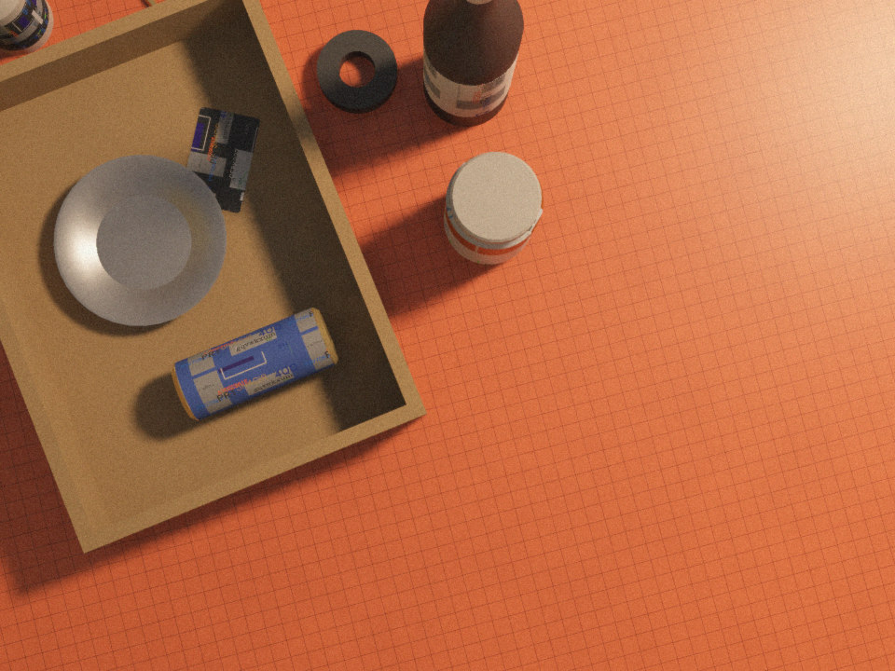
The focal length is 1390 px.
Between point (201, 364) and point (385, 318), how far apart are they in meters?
0.160

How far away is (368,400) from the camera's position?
120.6 centimetres

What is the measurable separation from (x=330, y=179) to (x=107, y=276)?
8.72 inches

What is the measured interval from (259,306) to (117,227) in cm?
14.2

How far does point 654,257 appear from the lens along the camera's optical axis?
122.1cm

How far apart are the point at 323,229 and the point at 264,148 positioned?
0.089 metres

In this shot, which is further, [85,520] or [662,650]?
[662,650]

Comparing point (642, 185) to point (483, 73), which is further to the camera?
point (642, 185)

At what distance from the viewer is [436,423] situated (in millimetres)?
1209

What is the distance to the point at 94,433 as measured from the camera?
3.938 feet

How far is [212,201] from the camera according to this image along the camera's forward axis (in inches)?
47.11

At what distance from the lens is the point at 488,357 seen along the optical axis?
1.213 meters

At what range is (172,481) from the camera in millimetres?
1199

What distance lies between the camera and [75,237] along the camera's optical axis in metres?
1.199

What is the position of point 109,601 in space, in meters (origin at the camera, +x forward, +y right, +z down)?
(1.194, -0.291, 0.229)

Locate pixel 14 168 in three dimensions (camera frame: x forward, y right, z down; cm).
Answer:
(121.4, -37.9, -14.7)

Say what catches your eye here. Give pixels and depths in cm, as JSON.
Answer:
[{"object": "jar", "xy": [492, 207], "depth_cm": 109.0}, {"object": "can", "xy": [254, 363], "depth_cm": 115.3}]

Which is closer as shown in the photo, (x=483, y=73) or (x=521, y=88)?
(x=483, y=73)
